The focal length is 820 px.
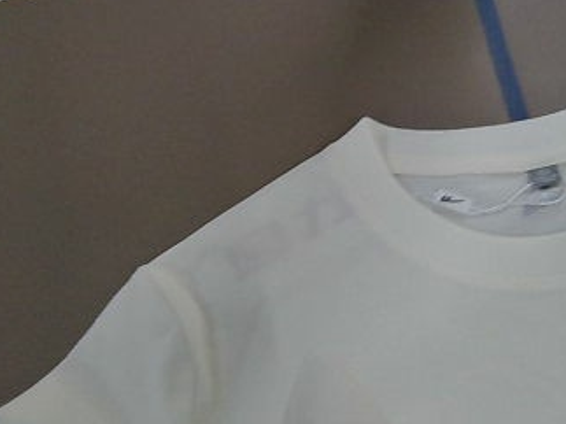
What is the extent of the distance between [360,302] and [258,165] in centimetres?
9.3

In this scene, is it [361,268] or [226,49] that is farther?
[226,49]

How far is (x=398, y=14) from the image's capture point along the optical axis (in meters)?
0.45

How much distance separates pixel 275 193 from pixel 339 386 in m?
0.14

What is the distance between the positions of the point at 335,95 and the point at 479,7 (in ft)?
0.31

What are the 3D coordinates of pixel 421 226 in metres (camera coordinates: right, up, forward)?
(0.068, -0.007, 0.397)

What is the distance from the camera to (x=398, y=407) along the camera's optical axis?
1.207ft

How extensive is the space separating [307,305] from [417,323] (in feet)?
0.18

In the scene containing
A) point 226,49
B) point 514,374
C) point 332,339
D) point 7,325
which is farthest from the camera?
point 226,49

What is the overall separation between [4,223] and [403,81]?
0.22 m

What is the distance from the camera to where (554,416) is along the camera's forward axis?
352 mm

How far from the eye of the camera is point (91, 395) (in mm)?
399

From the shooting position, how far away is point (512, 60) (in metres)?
0.42

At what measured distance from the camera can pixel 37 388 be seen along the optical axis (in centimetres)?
39.9

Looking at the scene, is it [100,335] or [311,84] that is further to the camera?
[311,84]

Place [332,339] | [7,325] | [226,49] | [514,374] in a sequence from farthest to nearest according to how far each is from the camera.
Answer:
[226,49] → [7,325] → [332,339] → [514,374]

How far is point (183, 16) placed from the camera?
47.9cm

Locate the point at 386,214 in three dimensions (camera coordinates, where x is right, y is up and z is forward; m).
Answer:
(0.051, -0.001, 0.403)

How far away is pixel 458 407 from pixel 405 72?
178 millimetres

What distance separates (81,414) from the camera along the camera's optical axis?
394 mm

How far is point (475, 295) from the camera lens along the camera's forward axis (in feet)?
1.25

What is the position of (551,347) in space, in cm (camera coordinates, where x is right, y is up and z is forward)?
(12.1, -6.2, 36.3)

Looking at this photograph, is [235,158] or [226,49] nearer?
[235,158]
